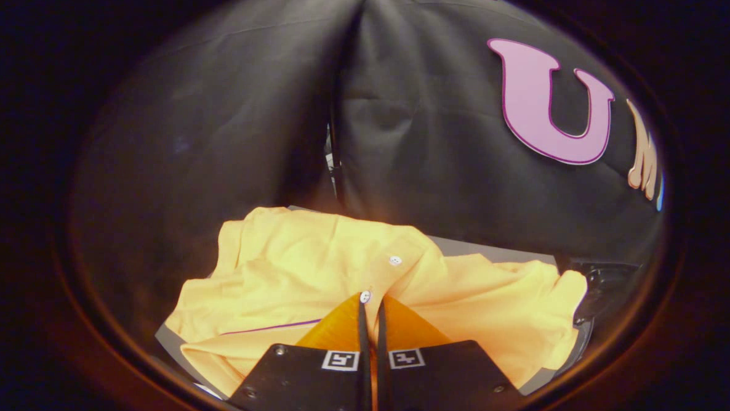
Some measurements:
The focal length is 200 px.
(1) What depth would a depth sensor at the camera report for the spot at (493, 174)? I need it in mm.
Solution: 378mm
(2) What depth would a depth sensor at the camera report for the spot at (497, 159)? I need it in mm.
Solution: 355mm
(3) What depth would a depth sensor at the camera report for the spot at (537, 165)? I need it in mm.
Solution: 304mm
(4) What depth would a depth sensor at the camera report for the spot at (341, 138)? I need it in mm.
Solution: 451mm
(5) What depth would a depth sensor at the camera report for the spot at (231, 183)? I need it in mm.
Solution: 276mm
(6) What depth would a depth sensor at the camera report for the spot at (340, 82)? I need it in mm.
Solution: 357mm
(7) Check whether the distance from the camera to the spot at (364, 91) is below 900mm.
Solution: yes
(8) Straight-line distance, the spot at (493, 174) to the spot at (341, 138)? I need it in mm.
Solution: 358mm
